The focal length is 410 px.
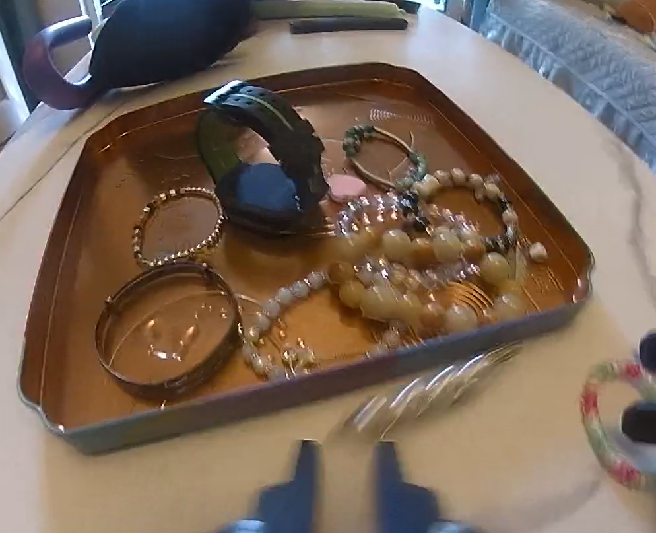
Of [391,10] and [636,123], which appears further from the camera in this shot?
[636,123]

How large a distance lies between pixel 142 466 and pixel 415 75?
0.309 metres

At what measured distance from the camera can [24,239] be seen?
21.0cm

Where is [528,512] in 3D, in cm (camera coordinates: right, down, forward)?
(6.8, 7.9, 10.5)

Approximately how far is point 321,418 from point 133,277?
11.4 cm

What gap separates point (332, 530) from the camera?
4.13 inches

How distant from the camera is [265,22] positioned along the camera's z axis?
51.0cm

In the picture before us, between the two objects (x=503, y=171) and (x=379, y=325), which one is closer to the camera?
(x=379, y=325)

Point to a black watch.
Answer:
[270,164]

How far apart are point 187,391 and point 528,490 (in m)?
0.127

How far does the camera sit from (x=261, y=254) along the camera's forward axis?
184 millimetres

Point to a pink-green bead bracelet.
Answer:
[590,403]

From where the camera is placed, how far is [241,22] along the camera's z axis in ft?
1.120

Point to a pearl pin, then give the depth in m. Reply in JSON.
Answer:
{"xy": [422, 391], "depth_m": 0.137}

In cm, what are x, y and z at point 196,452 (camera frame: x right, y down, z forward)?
(-4.6, 6.2, 12.3)

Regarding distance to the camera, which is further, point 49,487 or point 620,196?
point 620,196

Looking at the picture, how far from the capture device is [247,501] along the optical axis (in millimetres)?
112

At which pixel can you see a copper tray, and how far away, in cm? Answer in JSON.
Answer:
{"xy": [65, 322], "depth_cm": 16.1}

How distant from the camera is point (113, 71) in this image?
12.28 inches

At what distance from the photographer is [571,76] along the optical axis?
93.4cm

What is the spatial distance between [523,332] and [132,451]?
0.509 feet
